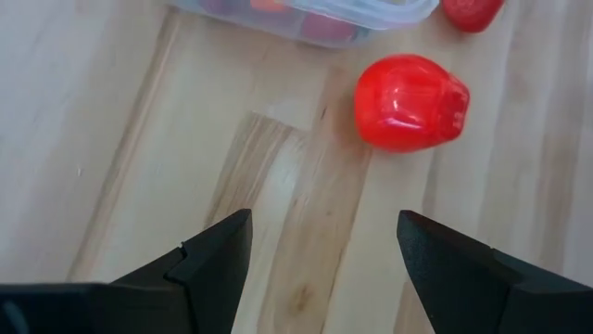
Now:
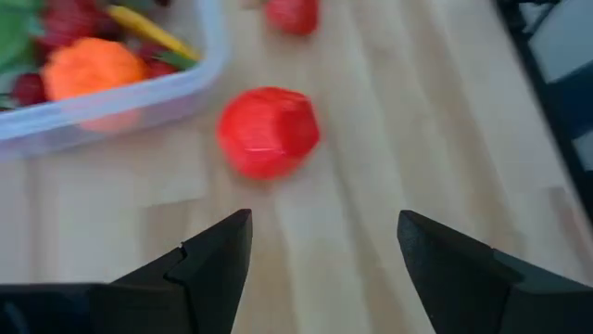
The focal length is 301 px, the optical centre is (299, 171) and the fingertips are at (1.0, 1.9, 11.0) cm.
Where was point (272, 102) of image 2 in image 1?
[440, 78]
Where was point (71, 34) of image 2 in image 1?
out of view
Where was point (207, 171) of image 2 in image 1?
[318, 108]
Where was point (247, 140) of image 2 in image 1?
[393, 103]
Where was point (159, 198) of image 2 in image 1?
[266, 111]
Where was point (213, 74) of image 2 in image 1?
[408, 21]
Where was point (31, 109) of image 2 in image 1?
out of view
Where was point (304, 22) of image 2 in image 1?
[477, 20]
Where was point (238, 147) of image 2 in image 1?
[376, 104]
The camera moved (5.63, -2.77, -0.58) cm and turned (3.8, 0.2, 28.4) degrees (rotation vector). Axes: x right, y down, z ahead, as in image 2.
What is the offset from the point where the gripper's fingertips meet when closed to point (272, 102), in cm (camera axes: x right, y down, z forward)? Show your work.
Same point in image 1: (440, 78)
Lens distortion: small
Corrected for the turn = (440, 78) rotated by (-3.8, -0.2, -28.4) degrees = (381, 45)
Parallax in x = 381 - 272 = 109 px
Pixels from centre = 381 - 299 = 82 px
Depth = (focal length × move right - pixels from centre × move ahead) / parallax = (301 × 5.63 - 82 × (-0.58)) / 109 = (1694.63 - (-47.56)) / 109 = 1742.19 / 109 = 16.0 cm
Right of the camera = (x - centre x) × depth / focal length = (272 - 299) × 16.0 / 301 = -1.4 cm
Down from the camera = (y - centre y) × depth / focal length = (102 - 171) × 16.0 / 301 = -3.7 cm
From the fingertips = (right, down, depth) - fingertips = (-1.4, -3.7, 16.0) - (1.0, 1.9, 11.0) = (-2.4, -5.6, 5.0) cm
Between the fingers? no
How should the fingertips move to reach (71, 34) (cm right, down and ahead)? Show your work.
Same point in image 1: out of view, so can't triangulate
Depth by eye ≈ 17.2 cm
Right of the camera ≈ -13.2 cm
Down from the camera ≈ -7.9 cm
From the fingertips = (right, down, depth) - fingertips = (-13.2, -7.9, 17.2) - (1.0, 1.9, 11.0) = (-14.2, -9.8, 6.2) cm
Between the fingers? no
